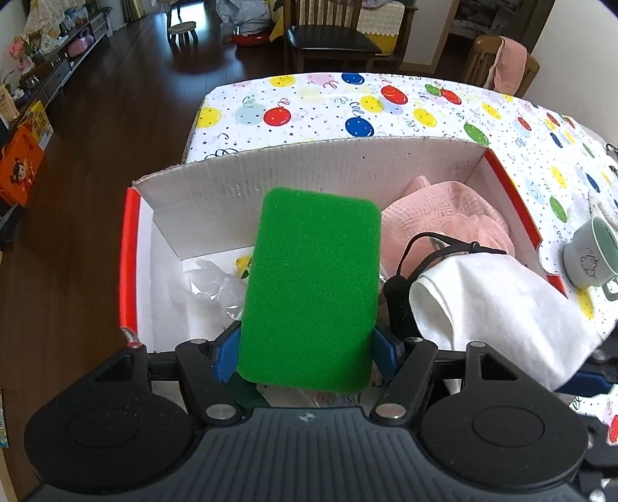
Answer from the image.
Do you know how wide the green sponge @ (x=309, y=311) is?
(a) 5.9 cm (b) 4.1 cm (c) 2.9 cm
(a)
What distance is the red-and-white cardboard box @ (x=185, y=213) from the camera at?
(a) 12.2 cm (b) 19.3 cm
(b)
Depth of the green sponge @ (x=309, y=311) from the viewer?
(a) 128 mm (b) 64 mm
(a)
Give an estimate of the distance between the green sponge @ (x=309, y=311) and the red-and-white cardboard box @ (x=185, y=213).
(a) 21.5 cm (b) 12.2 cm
(b)
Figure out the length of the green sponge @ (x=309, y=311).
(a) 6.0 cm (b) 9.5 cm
(b)
